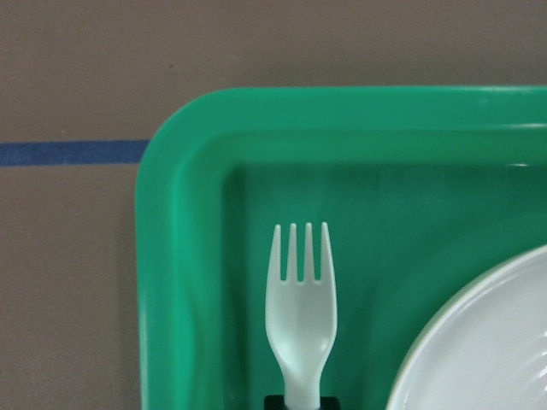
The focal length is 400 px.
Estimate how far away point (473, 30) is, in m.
0.17
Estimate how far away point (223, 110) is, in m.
0.15
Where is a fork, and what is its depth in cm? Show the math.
Position in the image: (301, 317)
Edges: (265, 316), (337, 316)
Apparent size = 337 - 265 = 72 px
True size ~ 2.7 cm
Depth = focal length * true size / apparent size = 400 * 2.7 / 72 = 15.0 cm
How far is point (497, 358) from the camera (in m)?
0.17
